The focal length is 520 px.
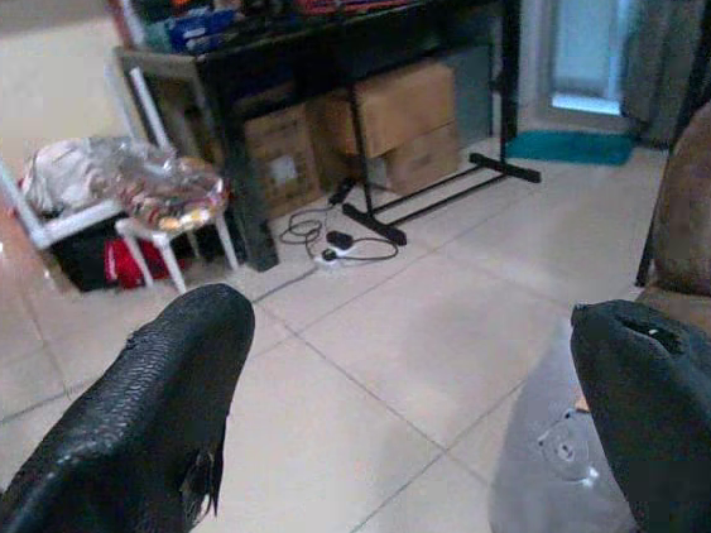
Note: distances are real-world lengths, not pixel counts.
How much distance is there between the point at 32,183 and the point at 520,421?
1.611 meters

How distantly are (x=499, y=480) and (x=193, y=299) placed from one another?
2.581 ft

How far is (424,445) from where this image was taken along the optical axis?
1046 mm

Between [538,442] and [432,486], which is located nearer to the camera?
[538,442]

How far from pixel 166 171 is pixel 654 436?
58.13 inches

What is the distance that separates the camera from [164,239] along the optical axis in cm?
149.2

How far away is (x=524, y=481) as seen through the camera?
68.9cm

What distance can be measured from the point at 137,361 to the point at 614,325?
0.245 feet

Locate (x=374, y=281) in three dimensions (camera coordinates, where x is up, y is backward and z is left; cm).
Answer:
(-4.5, -155.3, -6.0)

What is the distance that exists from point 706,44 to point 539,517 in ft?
3.146

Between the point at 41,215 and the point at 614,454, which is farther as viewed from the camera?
the point at 41,215

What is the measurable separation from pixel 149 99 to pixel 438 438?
4.434 ft

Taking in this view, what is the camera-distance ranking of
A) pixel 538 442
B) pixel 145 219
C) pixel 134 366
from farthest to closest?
pixel 145 219, pixel 538 442, pixel 134 366

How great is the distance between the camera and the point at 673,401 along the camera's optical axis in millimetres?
69

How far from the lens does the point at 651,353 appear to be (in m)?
0.075

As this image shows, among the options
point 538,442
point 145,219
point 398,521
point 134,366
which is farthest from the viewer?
point 145,219

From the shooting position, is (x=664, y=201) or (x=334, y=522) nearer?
(x=664, y=201)

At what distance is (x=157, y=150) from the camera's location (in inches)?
60.63

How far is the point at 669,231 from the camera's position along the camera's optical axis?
0.728 m

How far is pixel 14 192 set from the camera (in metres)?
1.531

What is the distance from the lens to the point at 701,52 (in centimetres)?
101.9

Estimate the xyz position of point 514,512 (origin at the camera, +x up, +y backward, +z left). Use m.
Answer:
(-0.352, -0.721, -0.229)

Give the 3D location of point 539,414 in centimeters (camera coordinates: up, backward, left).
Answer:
(-20.1, -68.4, -25.0)
